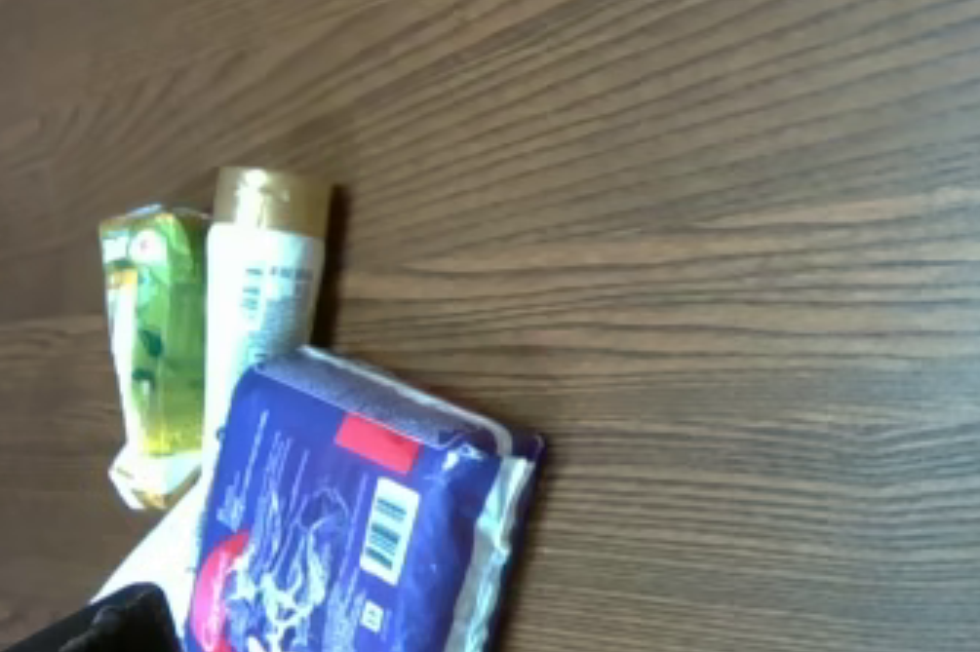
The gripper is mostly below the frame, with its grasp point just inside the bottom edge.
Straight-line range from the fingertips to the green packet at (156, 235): 39.6 cm.
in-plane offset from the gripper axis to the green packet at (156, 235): 21.5 cm to the left, 8.2 cm down.
